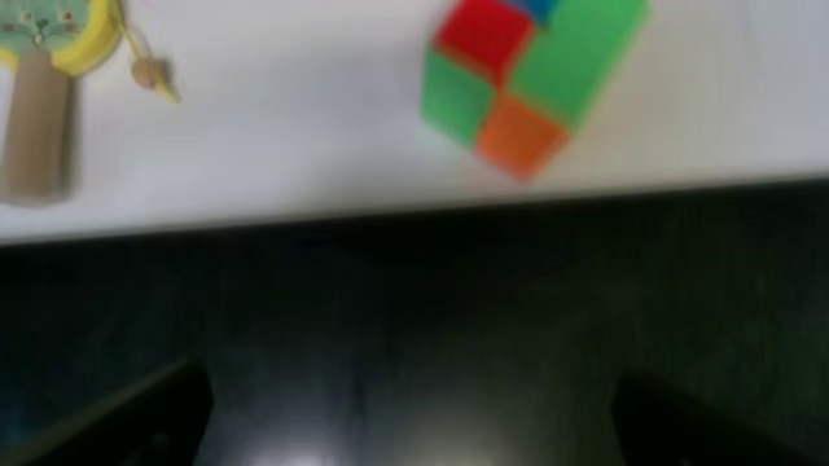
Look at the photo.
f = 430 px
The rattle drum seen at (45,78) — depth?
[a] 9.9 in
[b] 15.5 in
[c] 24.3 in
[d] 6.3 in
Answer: d
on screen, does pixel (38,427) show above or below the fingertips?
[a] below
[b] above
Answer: a
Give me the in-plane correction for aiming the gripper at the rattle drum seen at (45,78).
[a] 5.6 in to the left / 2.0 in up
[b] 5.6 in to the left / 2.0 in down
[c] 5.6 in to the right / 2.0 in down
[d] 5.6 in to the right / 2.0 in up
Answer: a
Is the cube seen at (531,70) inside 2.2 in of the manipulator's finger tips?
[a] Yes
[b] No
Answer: b
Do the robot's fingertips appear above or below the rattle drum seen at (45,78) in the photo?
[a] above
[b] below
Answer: b
